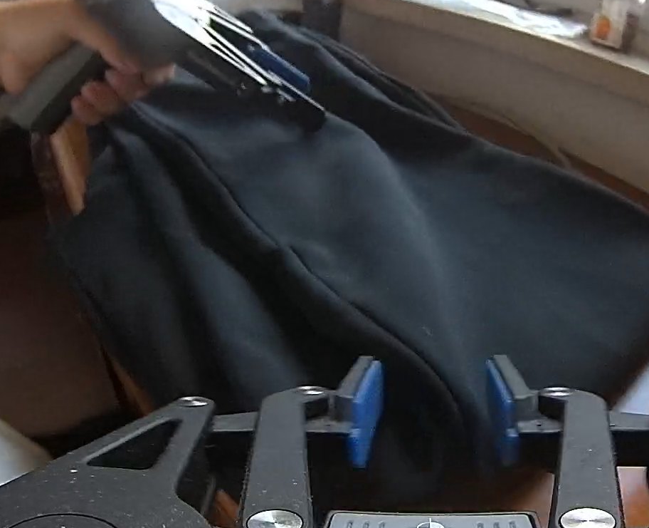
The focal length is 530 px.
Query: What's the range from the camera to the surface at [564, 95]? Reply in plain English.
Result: 17.4 in.
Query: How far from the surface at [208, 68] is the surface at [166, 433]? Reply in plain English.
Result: It comes to 10.0 in.
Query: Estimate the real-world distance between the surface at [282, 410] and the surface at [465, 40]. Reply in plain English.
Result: ~20.7 in
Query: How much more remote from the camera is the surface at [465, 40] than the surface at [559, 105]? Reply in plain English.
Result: My estimate is 2.7 in.
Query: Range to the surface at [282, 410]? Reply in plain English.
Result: Somewhere near 3.5 in.
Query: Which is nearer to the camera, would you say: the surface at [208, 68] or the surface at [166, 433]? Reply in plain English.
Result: It looks like the surface at [166, 433] is nearer.
